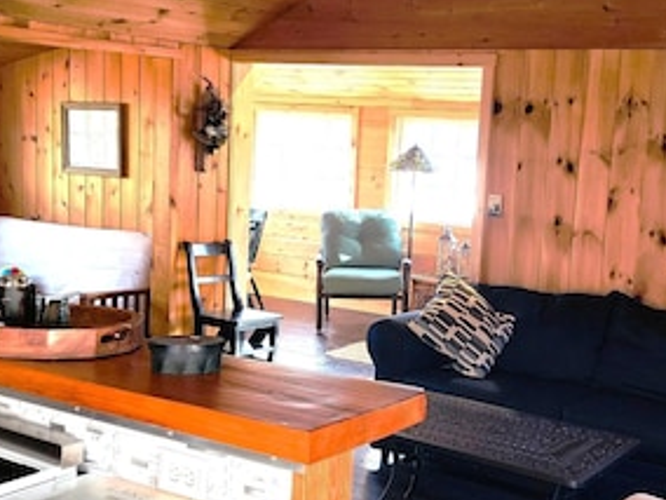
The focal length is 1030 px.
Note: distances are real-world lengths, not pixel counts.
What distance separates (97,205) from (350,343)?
2.04 meters

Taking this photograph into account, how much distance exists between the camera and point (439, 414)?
13.4 feet

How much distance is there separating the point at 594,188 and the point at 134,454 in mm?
3611

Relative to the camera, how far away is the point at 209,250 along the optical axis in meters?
6.63

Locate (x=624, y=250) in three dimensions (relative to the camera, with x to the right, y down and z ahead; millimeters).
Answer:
(1437, -1, 4984)

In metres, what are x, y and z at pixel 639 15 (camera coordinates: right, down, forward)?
(1.47, -1.12, 4.91)

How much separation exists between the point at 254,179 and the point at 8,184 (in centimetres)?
284

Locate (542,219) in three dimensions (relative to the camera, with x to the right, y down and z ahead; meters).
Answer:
(1.08, -0.16, 5.26)

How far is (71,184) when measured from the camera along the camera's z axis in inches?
288

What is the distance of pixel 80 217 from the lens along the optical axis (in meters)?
7.24

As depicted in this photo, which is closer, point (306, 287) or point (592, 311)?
point (592, 311)

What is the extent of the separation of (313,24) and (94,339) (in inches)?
171

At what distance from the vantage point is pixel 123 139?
691 cm

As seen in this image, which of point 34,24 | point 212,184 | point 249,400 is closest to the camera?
point 249,400

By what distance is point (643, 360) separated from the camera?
15.1ft

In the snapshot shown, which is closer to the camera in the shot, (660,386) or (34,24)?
(660,386)

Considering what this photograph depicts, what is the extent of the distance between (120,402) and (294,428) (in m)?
0.38

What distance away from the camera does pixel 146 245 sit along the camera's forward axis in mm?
6716

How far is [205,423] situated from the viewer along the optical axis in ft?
5.79

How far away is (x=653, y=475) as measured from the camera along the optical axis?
4056 millimetres

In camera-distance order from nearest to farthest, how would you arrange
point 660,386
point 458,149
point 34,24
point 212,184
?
point 660,386, point 34,24, point 212,184, point 458,149

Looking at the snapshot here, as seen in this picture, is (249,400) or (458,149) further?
(458,149)

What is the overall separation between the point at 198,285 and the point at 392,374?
82.1 inches
